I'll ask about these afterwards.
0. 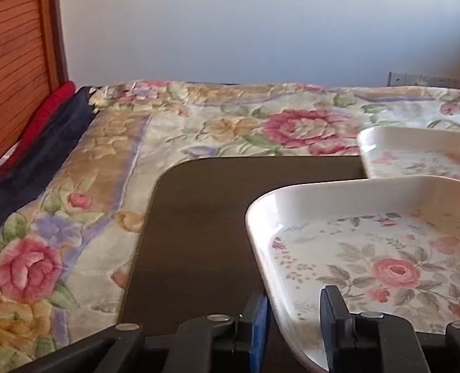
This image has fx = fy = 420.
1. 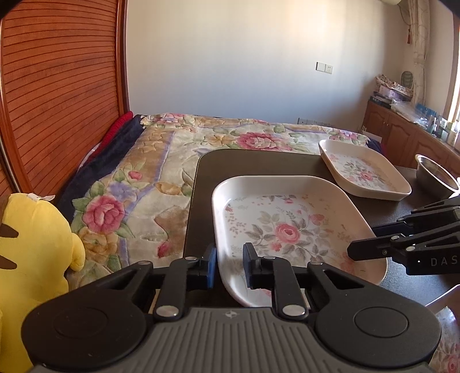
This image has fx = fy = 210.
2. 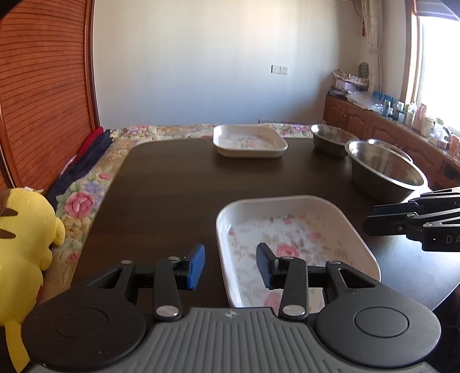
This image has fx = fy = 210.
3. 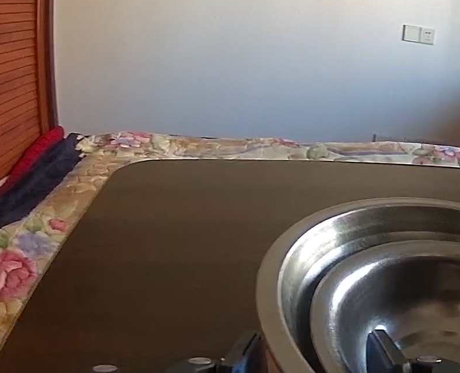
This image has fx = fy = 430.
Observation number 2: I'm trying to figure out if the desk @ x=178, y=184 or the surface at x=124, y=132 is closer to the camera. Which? The desk @ x=178, y=184.
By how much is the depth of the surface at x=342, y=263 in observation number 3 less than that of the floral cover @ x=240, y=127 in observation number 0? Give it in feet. 2.9 feet.
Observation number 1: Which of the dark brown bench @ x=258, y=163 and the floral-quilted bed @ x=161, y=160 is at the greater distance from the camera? The floral-quilted bed.
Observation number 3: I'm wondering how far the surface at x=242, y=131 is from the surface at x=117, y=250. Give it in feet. 6.3 feet.
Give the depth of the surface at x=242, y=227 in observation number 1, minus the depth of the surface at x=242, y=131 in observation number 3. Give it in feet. -6.6 feet.
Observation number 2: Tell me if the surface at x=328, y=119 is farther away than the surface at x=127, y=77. Yes.
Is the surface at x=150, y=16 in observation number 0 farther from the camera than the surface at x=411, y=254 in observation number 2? Yes.
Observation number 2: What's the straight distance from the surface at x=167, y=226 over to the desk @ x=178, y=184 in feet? 0.3 feet.
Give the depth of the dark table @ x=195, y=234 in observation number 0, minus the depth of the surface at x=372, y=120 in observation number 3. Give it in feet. -6.0 feet.
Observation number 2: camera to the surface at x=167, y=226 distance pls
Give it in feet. 0.8 feet.
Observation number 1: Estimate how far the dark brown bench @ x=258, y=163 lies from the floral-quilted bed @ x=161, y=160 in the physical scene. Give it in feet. 1.8 feet.
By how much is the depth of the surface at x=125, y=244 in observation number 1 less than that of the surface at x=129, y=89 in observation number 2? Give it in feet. 4.1 feet.
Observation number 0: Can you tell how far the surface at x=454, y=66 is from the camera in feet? 6.3 feet.
